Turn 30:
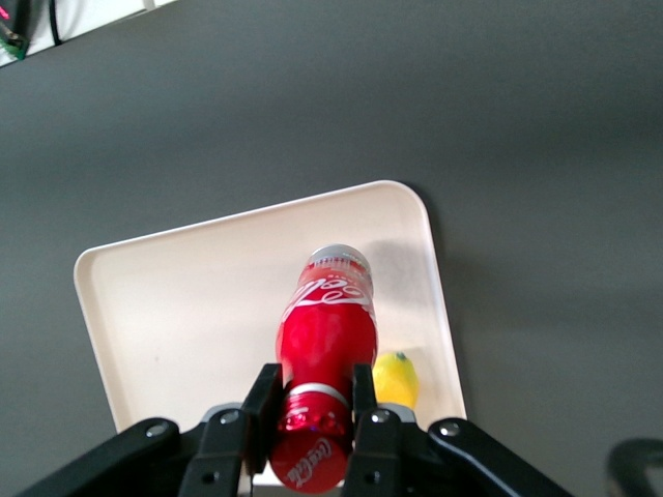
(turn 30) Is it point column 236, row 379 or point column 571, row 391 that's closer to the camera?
In the depth comparison of point column 236, row 379 and point column 571, row 391, the closer one is point column 571, row 391.
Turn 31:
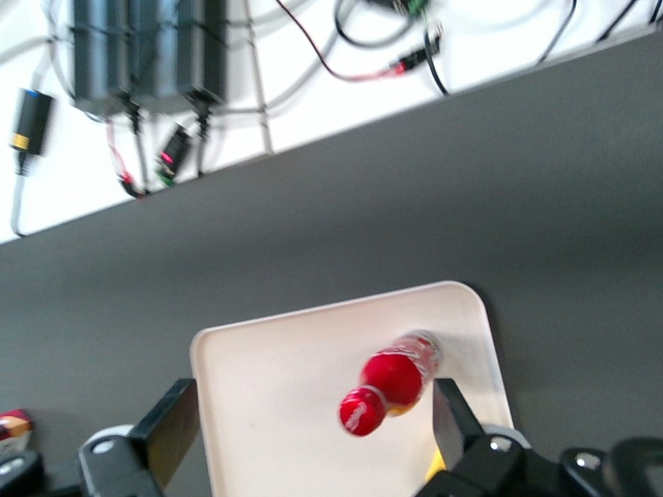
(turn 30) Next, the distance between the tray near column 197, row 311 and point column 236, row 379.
The direct distance between the tray near column 197, row 311 and point column 236, row 379 works out to 7.9 cm.
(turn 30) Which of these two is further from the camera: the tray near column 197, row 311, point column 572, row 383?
Measured from the camera, the farther of the tray near column 197, row 311 and point column 572, row 383 is the tray near column 197, row 311.
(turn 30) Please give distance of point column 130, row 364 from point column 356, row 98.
The Euclidean distance from point column 130, row 364 to point column 356, row 98 measures 36.4 cm.
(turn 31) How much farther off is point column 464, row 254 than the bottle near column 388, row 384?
With the bottle near column 388, row 384 set to zero depth, point column 464, row 254 sits at 12.0 cm.
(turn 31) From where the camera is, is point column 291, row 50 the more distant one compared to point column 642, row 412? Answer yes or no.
Yes.
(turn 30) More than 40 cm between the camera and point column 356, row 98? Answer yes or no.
No.
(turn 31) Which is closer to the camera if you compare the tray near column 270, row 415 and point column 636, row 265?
Out of the tray near column 270, row 415 and point column 636, row 265, closest to the camera is point column 636, row 265.
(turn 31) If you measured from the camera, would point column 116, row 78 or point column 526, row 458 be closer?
In the comparison between point column 116, row 78 and point column 526, row 458, the closer to the camera is point column 526, row 458.
